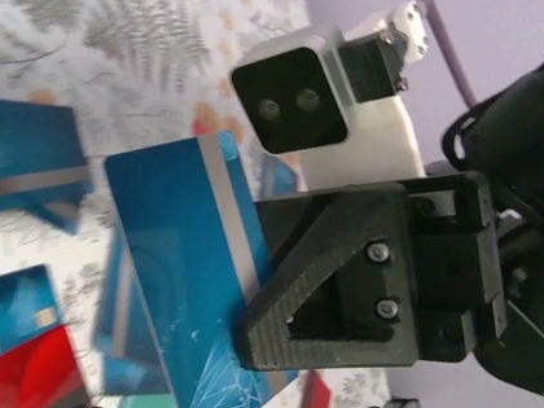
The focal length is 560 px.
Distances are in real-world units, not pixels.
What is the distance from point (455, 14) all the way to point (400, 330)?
63.7cm

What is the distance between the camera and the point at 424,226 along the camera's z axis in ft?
0.716

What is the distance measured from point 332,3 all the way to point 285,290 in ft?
2.367

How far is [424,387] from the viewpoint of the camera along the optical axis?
0.779m

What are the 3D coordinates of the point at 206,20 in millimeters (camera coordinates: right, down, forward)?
(-60, -165, 511)

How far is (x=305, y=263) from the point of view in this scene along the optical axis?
0.597 ft

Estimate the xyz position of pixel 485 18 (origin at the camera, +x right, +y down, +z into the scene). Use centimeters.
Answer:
(26.0, -22.7, 72.7)

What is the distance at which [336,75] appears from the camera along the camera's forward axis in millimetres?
210

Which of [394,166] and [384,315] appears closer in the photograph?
[384,315]

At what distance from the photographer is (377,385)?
67.7 cm

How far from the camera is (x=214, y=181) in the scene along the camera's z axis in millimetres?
168

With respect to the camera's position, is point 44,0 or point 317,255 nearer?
point 317,255

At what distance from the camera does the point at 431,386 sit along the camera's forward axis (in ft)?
2.546

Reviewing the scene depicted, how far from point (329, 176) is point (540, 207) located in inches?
3.95

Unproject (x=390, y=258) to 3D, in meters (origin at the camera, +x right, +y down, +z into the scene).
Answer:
(0.041, 0.019, 0.202)

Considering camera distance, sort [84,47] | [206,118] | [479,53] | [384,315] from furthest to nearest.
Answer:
[479,53] > [206,118] > [84,47] > [384,315]

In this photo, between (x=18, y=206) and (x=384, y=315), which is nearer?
(x=384, y=315)

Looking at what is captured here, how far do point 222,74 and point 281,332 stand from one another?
0.381m

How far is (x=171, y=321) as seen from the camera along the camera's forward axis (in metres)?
0.147

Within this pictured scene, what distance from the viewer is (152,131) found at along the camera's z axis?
40.4 cm

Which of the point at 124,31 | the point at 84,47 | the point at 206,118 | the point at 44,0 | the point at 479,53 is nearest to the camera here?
the point at 44,0

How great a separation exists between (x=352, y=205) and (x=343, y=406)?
0.436 meters

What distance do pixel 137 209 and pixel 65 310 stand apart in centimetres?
18.1
